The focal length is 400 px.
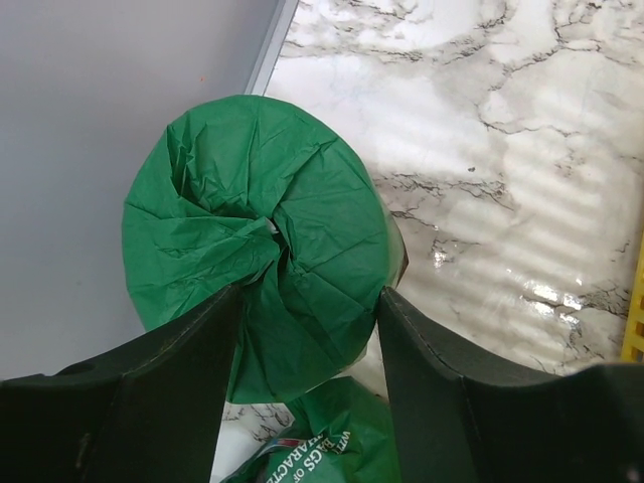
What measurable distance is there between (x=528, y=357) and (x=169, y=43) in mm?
273

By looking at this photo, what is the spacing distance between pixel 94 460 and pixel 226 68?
10.19 inches

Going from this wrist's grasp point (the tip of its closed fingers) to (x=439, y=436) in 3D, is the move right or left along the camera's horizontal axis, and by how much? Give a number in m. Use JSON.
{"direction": "right", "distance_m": 0.027}

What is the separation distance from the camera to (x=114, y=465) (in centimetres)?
6.6

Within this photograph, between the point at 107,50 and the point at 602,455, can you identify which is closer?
the point at 602,455

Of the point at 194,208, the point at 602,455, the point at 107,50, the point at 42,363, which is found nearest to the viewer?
the point at 602,455

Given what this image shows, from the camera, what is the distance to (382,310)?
137 mm

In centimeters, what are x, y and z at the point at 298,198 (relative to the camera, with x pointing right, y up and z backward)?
(-0.9, 1.7, -14.2)

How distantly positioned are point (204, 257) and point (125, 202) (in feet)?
0.152

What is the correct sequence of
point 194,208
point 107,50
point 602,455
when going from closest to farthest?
point 602,455 < point 194,208 < point 107,50

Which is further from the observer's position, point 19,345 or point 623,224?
point 623,224

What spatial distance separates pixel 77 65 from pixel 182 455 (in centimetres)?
16.6

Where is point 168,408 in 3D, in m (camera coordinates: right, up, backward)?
(-0.033, -0.035, -0.083)

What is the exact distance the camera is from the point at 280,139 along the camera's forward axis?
0.471 feet

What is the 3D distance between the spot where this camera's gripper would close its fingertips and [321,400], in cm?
9.8

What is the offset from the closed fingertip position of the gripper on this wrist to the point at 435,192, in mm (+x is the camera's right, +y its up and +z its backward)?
(74, 51, -91)

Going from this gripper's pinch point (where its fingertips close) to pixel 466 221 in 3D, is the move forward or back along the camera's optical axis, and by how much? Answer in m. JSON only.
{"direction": "forward", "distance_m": 0.088}

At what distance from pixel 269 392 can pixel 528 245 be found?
0.173 metres

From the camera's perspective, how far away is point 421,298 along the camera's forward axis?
244 mm

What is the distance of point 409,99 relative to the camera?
0.241 meters

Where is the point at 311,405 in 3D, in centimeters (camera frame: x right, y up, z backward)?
(-0.7, -8.8, -21.8)

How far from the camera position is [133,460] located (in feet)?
0.230

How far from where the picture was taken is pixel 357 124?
0.812 ft

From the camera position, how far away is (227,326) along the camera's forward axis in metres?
0.131

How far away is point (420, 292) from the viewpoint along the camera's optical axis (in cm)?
24.4

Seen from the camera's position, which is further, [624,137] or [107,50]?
[624,137]

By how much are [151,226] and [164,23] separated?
12.6 centimetres
